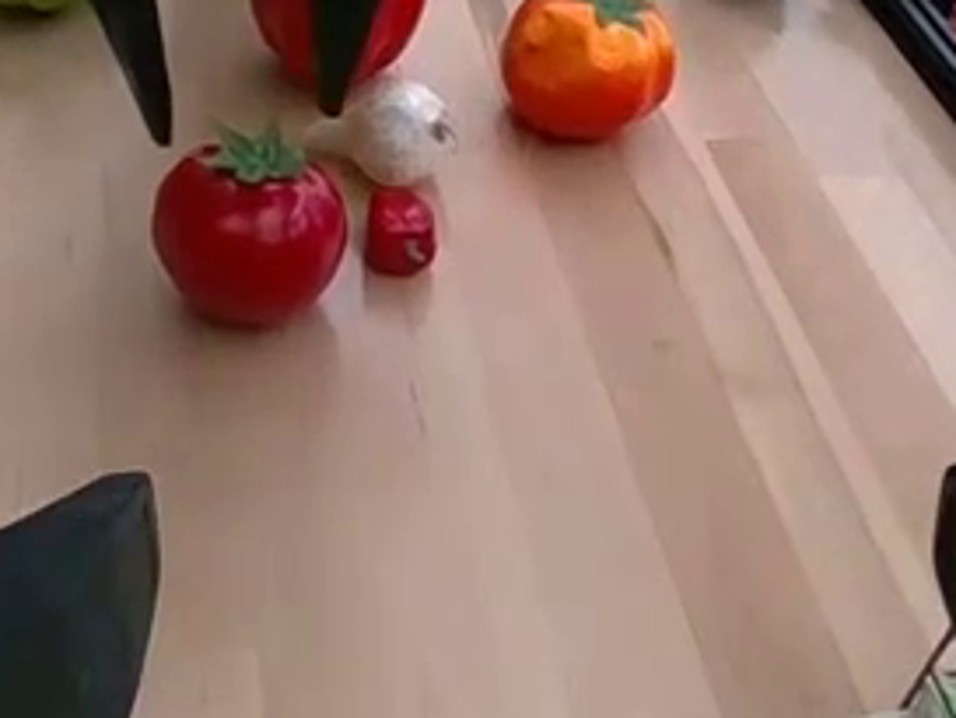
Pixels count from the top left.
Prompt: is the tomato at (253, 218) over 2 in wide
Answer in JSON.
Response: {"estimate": true}

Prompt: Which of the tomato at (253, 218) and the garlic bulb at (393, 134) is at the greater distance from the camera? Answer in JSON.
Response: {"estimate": "garlic bulb"}

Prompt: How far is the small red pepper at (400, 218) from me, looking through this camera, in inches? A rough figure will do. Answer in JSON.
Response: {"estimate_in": 18}

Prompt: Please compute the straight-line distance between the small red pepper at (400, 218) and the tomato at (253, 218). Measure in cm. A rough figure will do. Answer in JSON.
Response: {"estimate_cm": 8}

